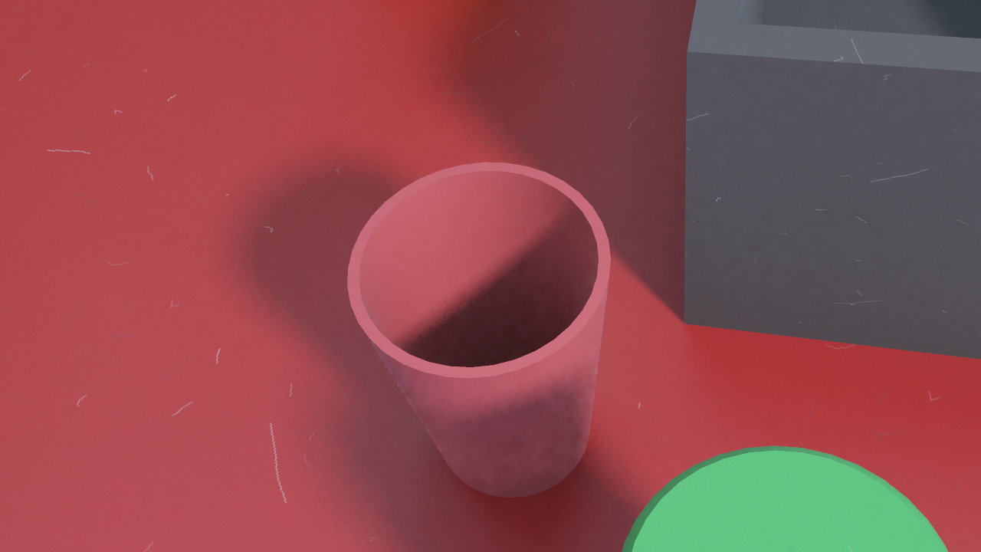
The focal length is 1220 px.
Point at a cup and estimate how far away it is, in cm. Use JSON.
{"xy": [489, 303], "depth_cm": 36.3}
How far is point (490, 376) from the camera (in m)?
0.287
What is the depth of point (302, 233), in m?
0.432
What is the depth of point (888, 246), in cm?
33.7
